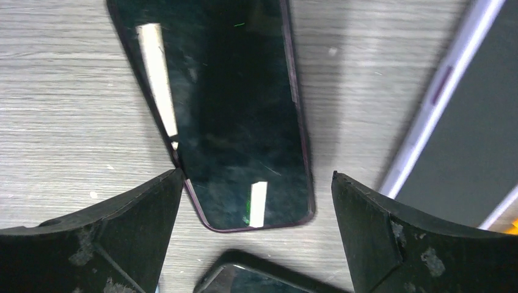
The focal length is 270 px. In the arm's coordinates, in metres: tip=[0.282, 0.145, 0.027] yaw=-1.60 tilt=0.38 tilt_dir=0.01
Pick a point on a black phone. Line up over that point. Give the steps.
Black phone: at (231, 121)
Where the gripper would land: (255, 176)
Offset right in the image ≈ -0.012 m
Offset up in the image ≈ 0.034 m
Image right, in the arm's axes = (cos(yaw), sin(yaw)) = (cos(-1.60), sin(-1.60)) = (-0.029, -1.000)
Image up, in the arm's axes = (-sin(yaw), cos(yaw)) = (1.000, -0.029)
Move = offset right × image right + offset up × image up = -0.012 × (-0.029, -1.000) + 0.034 × (1.000, -0.029) = (0.034, 0.011) m
Target = tip + move = (0.282, 0.145) + (0.034, 0.011) = (0.316, 0.156) m
Distance to move = √(0.034² + 0.011²) = 0.036 m
Already lined up (within 0.02 m)? 0.036 ≥ 0.02, so no
